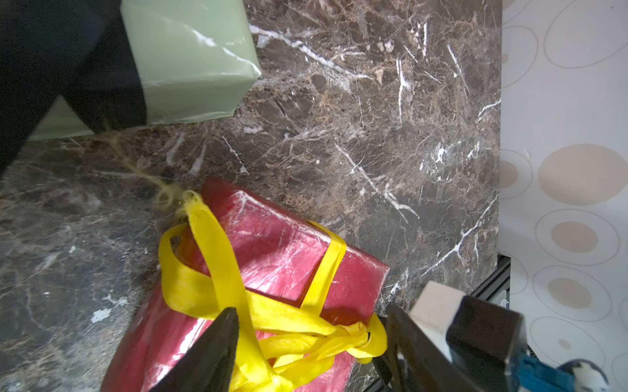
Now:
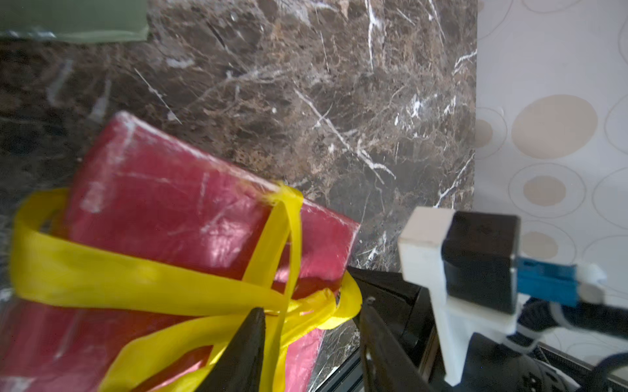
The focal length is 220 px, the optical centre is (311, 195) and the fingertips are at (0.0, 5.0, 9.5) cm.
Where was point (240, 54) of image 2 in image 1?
[296, 120]
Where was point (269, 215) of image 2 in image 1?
[322, 259]
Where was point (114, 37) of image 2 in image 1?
[214, 116]
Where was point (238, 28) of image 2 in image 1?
[295, 100]
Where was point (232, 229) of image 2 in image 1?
[297, 269]
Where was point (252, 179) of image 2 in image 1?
[312, 233]
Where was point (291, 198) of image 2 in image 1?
[338, 247]
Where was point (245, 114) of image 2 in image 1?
[296, 166]
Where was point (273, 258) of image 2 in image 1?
[323, 292]
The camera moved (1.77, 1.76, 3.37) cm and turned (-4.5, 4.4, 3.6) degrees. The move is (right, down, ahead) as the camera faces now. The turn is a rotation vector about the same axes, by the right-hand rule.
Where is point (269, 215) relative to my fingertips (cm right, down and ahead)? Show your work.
In image 1: (322, 259)
Lens distortion: small
Without the rotation = (322, 259) rotated by (4.5, -4.4, -3.6) degrees = (308, 240)
Parallax in x = 308 - 269 = 39 px
Pixels from centre = 308 - 311 = -3 px
Depth = (focal length * move right - pixels from centre * move ahead) / parallax = (220 * 1.77 - (-3) * 3.37) / 39 = (389.4 - (-10.11)) / 39 = 399.51 / 39 = 10.2 cm
Right of the camera = (x - centre x) * depth / focal length = (269 - 311) * 10.2 / 220 = -1.9 cm
Down from the camera = (y - centre y) * depth / focal length = (215 - 195) * 10.2 / 220 = 0.9 cm
Offset = (right, down, depth) - fingertips = (-1.9, 0.9, 10.2) - (0.0, 5.0, 9.5) = (-1.9, -4.1, 0.7) cm
Between the fingers? no
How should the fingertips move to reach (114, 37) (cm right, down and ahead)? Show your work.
In image 1: (214, 116)
Lens distortion: small
Without the rotation = (214, 116) rotated by (4.5, -4.4, -3.6) degrees = (184, 100)
Parallax in x = 184 - 114 = 70 px
Pixels from centre = 184 - 311 = -127 px
Depth = (focal length * move right - pixels from centre * move ahead) / parallax = (220 * 1.77 - (-127) * 3.37) / 70 = (389.4 - (-427.99)) / 70 = 817.39 / 70 = 11.7 cm
Right of the camera ≈ -10.5 cm
Down from the camera ≈ -7.9 cm
Offset = (right, down, depth) - fingertips = (-10.5, -7.9, 11.7) - (0.0, 5.0, 9.5) = (-10.5, -12.9, 2.2) cm
Between the fingers? no
